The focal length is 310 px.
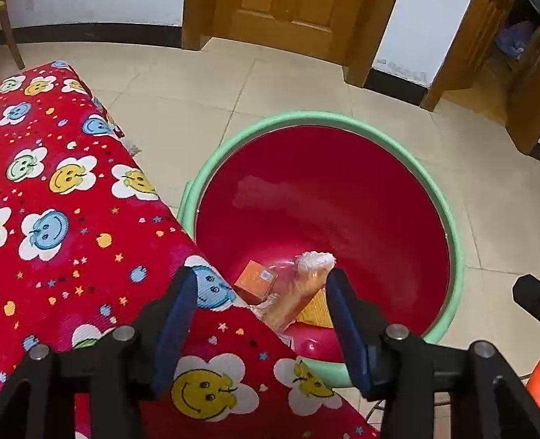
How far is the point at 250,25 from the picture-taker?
1.420 meters

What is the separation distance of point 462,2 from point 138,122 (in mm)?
1533

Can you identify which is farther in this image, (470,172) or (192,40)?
(192,40)

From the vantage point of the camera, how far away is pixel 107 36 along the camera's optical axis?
1.315 meters

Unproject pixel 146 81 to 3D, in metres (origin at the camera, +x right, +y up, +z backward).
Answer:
(-0.550, 0.604, -1.180)

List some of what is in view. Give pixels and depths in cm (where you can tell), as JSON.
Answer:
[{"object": "bin", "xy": [457, 244], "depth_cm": 23.6}, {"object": "orange wrapper", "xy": [299, 293]}]

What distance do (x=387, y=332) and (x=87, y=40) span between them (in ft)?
6.493

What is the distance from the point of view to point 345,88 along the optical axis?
55.11 inches

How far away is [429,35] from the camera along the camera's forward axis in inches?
44.16

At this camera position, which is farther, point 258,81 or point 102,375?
point 258,81

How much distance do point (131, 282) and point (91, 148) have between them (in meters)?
0.112

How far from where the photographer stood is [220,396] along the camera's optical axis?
4.90 inches

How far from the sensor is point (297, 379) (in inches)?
5.24

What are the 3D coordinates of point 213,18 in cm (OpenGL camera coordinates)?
(-30.9, 110.2, -139.9)

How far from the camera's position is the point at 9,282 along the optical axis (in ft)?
0.412

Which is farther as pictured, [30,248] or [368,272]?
[368,272]

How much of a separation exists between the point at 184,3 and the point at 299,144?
4.504 feet

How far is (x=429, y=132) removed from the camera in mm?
1326
